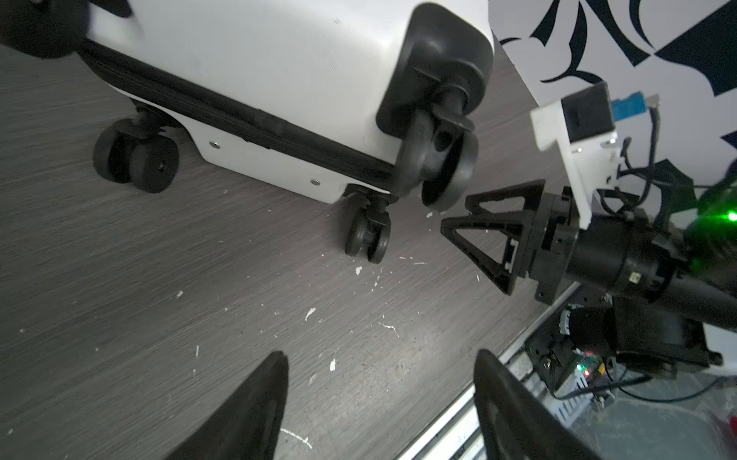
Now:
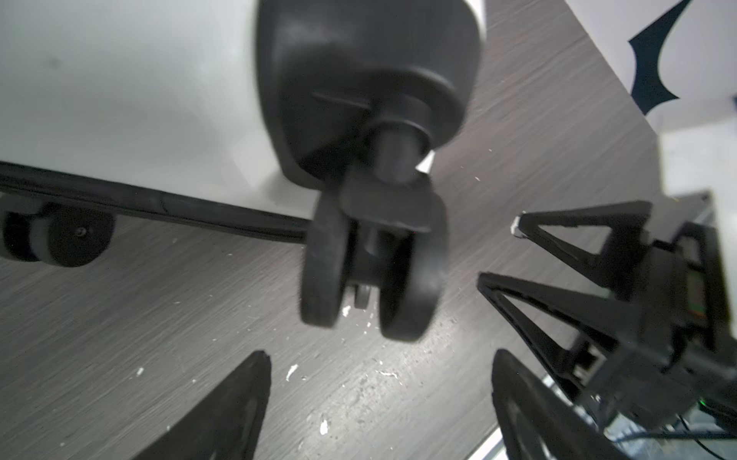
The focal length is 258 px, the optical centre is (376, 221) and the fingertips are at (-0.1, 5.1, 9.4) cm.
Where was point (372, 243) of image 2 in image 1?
[438, 145]
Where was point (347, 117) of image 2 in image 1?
[424, 87]
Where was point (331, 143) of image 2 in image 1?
[408, 104]
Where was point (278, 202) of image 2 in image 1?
[366, 136]
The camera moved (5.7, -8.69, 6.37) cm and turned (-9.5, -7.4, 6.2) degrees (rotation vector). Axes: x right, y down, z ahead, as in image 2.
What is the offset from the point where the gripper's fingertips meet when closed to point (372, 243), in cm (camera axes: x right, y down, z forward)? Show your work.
Same point in image 1: (438, 145)
Lens distortion: small
With the camera's turn undone = (438, 145) rotated by (9.5, 7.4, -6.2) degrees = (468, 82)
Disparity in y = 82 - 243 = -161 px
Pixels from centre = 82 - 221 = -139 px
Depth = (focal length * move down - pixels from centre * move ahead) / disparity = (258 * (-8.69) - (-139) * 6.37) / (-161) = (-2242.02 - (-885.43)) / (-161) = -1356.59 / (-161) = 8.4 cm
Right of the camera = (x - centre x) * depth / focal length = (372 - 376) * 8.4 / 258 = -0.1 cm
Down from the camera = (y - centre y) * depth / focal length = (243 - 221) * 8.4 / 258 = 0.7 cm
Offset = (right, down, depth) - fingertips = (-0.1, 0.7, 8.4) - (-0.1, 5.1, 9.4) = (0.0, -4.4, -1.0) cm
Between the fingers? no
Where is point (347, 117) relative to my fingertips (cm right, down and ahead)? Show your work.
Same point in image 1: (424, 87)
Lens distortion: small, but non-square pixels can throw off triangulation
Depth: about 9.1 cm
Right of the camera: about -1.0 cm
Down from the camera: about -3.4 cm
Offset = (right, down, depth) - fingertips = (-1.0, -3.4, 9.1) - (-0.1, 5.1, 9.4) = (-0.9, -8.5, -0.3) cm
Between the fingers? no
